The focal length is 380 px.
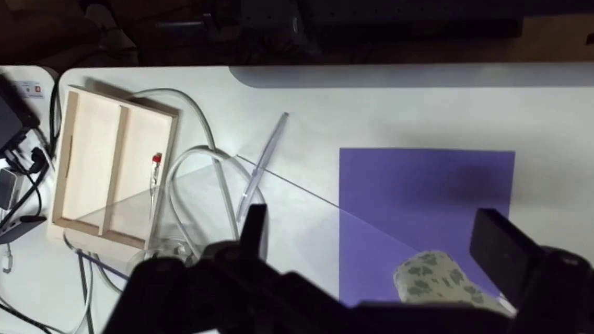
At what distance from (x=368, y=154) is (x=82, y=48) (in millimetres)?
1136

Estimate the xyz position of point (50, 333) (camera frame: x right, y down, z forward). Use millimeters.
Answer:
(-520, 351, 807)

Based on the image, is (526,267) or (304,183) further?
(304,183)

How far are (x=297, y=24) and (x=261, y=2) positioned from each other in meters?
0.069

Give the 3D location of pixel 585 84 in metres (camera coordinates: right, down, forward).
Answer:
(0.408, -0.117, 0.541)

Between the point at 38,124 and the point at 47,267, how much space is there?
291 millimetres

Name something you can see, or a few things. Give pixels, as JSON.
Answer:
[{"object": "cloth", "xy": [427, 276]}]

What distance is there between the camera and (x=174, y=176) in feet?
2.240

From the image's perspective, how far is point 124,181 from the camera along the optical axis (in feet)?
2.283

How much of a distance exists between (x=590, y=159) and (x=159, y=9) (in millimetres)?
1381

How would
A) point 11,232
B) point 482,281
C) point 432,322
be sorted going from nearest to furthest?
1. point 432,322
2. point 482,281
3. point 11,232

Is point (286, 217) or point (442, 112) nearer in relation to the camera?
point (442, 112)

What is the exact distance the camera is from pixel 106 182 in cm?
69.9

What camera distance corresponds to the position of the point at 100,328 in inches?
31.00

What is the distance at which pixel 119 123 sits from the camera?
2.179 feet

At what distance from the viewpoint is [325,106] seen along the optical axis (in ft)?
2.015

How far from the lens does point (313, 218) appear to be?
25.76 inches

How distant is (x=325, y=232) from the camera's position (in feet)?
2.149
